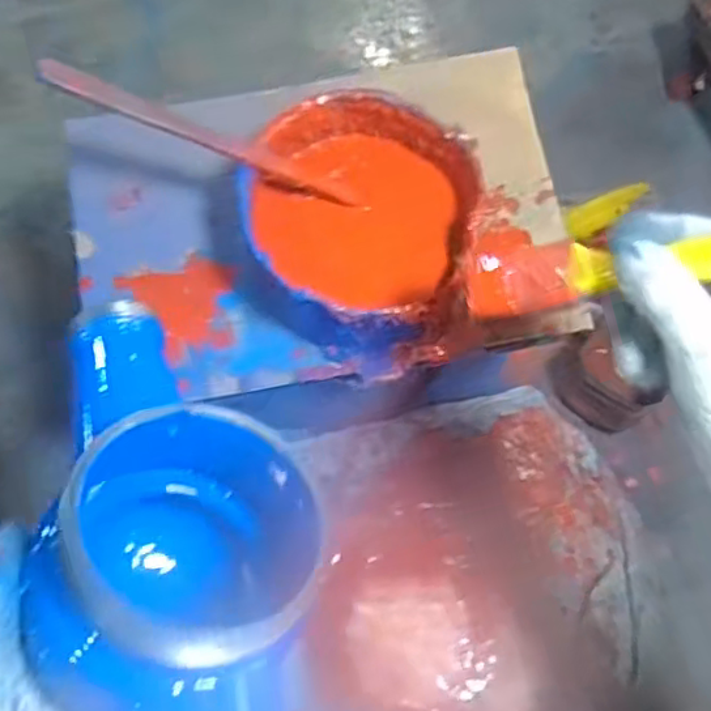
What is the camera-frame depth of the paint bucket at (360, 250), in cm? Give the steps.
Edges: (357, 90), (357, 354)
Physical span across the line of sight ≈ 19.1 cm
Span in pixels = 354 - 90 = 264 px
Focal length ≈ 750 px
Distance = focal length × physical span / span in pixels = 750 × 19.1 / 264 = 54.3 cm
